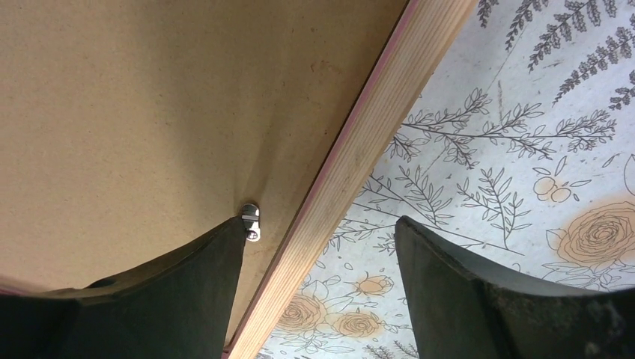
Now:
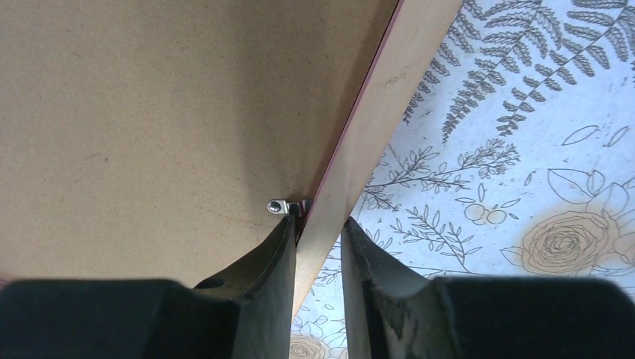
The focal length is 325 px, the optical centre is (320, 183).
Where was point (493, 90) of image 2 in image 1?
[629, 56]
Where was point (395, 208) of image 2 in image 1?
[471, 165]
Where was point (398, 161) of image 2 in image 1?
[500, 113]
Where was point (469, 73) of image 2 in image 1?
[618, 29]
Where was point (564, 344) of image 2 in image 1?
on the gripper
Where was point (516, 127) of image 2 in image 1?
[627, 102]
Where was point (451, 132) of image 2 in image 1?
[566, 92]
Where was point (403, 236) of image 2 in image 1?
[464, 199]
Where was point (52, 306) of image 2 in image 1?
on the gripper
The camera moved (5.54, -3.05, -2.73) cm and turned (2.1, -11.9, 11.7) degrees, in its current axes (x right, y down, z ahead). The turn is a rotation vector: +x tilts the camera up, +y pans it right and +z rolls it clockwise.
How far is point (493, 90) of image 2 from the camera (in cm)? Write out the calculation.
Same point in image 1: (629, 56)
Lens distortion: small
Without the rotation = (629, 56) rotated by (-2.1, 11.9, -11.7) degrees = (739, -43)
Disparity in x = 739 - 493 = 246 px
Pixels from centre = 739 - 320 = 419 px
Depth = (focal length · move right - pixels from centre · move ahead) / disparity = (325 · 5.54 - 419 · (-2.73)) / 246 = (1800.5 - (-1143.87)) / 246 = 2944.37 / 246 = 12.0 cm
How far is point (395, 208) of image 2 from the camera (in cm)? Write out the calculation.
Same point in image 1: (471, 165)
Lens distortion: small
Without the rotation = (471, 165) rotated by (-2.1, 11.9, -11.7) degrees = (555, 134)
Disparity in x = 555 - 395 = 160 px
Pixels from centre = 555 - 320 = 235 px
Depth = (focal length · move right - pixels from centre · move ahead) / disparity = (325 · 5.54 - 235 · (-2.73)) / 160 = (1800.5 - (-641.55)) / 160 = 2442.05 / 160 = 15.3 cm
